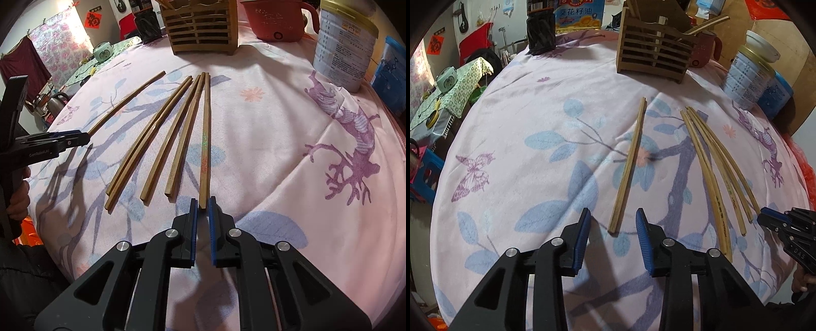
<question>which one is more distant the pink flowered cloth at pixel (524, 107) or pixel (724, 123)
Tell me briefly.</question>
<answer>Pixel (724, 123).</answer>
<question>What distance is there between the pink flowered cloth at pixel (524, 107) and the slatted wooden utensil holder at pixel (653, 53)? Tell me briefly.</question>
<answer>About 0.238 metres.</answer>
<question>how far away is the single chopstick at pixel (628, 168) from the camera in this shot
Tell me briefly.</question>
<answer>0.154 metres or so.</answer>
